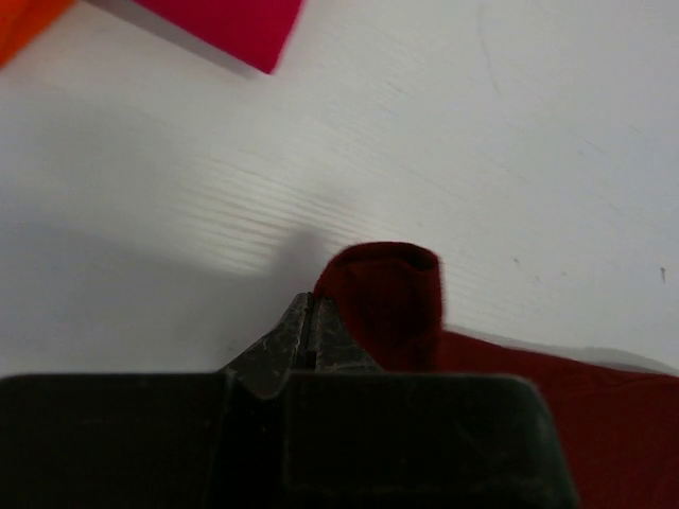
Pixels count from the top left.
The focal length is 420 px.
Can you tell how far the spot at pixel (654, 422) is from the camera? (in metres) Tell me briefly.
Its depth is about 0.272 metres.
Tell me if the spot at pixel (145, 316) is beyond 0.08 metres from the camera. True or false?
true
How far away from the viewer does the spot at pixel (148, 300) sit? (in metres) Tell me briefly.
I'd say 0.155 metres.
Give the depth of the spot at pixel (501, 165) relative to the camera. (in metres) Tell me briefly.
0.208 metres or so.
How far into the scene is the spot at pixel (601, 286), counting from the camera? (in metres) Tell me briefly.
It's about 0.246 metres away.
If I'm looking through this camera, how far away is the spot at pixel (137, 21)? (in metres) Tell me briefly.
The spot at pixel (137, 21) sits about 0.143 metres away.
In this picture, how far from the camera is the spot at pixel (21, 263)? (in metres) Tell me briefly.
Around 0.139 metres.
